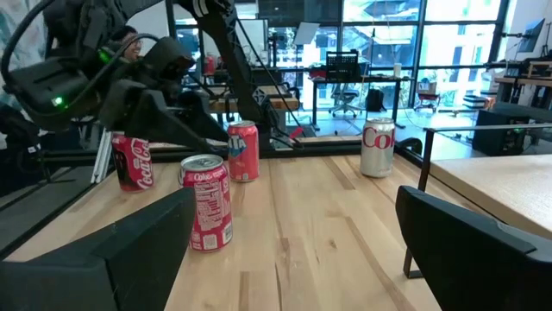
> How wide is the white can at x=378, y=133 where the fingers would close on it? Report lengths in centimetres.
6 centimetres
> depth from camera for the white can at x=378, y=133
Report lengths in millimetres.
594 millimetres
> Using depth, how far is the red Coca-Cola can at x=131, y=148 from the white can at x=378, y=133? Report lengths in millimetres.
521 millimetres
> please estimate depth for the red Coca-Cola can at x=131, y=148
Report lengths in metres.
0.58 metres
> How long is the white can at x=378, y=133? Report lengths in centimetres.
13 centimetres
